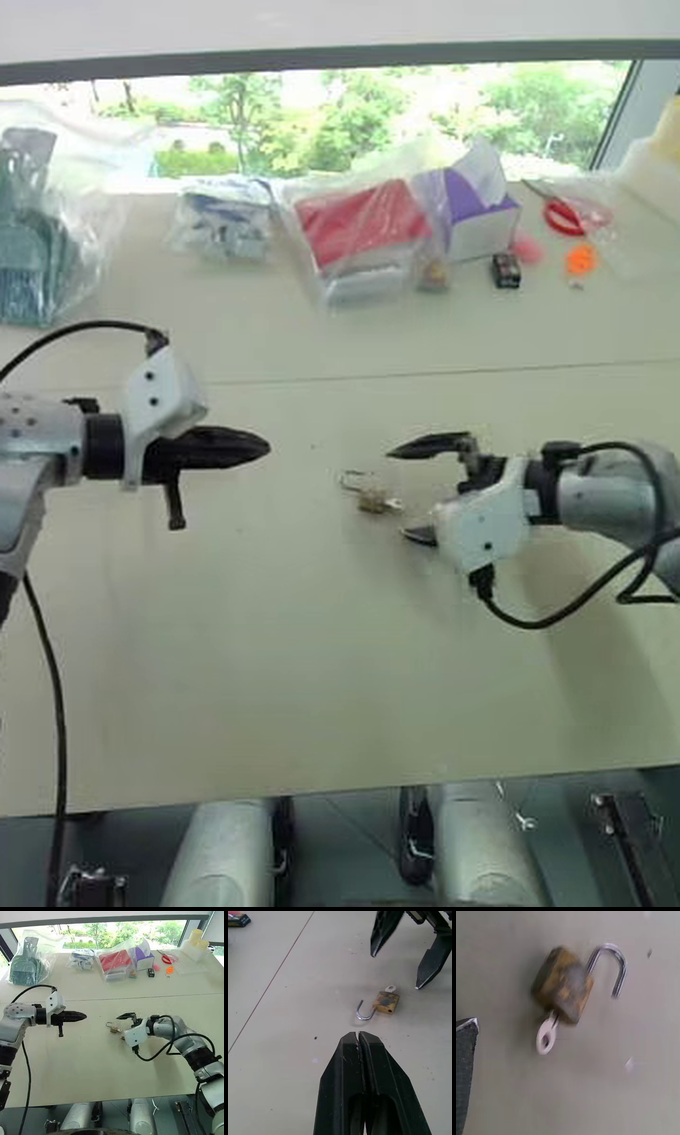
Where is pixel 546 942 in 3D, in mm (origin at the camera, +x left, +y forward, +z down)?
(9, 133, -34)

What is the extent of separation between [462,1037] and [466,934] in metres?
0.040

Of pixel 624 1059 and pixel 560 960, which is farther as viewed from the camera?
pixel 624 1059

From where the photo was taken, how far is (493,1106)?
0.105m

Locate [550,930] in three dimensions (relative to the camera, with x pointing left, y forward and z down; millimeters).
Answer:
(8, 136, -39)

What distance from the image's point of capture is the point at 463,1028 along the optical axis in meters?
0.086

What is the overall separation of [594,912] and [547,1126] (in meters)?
0.102

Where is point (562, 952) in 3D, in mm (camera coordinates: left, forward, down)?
(2, 122, -27)

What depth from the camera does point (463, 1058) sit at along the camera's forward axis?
0.281ft

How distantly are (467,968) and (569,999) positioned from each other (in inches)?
1.53

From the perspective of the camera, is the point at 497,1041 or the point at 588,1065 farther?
the point at 588,1065

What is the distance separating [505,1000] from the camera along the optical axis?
11.5cm

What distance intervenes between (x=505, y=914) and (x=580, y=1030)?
59 mm

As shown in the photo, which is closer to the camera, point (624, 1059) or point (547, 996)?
point (547, 996)

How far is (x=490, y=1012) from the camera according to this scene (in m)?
0.110

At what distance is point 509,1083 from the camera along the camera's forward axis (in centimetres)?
11.2

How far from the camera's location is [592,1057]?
0.148 metres

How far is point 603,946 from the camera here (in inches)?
6.20

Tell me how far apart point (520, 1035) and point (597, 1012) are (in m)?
0.047

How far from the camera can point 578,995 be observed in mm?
125

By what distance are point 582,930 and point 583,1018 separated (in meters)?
0.042
